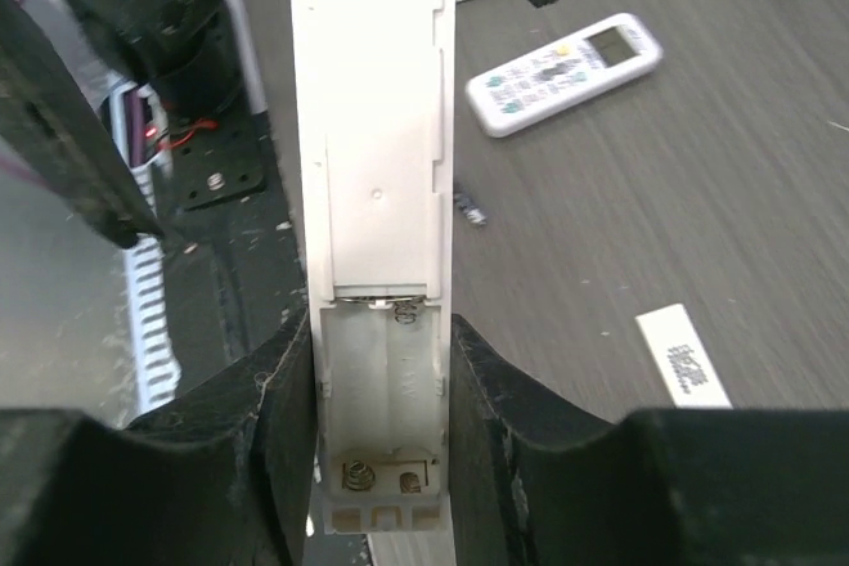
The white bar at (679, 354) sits 33 centimeters from the camera.
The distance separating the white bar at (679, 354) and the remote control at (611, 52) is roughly 21 centimeters.
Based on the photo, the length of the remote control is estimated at 13 centimeters.
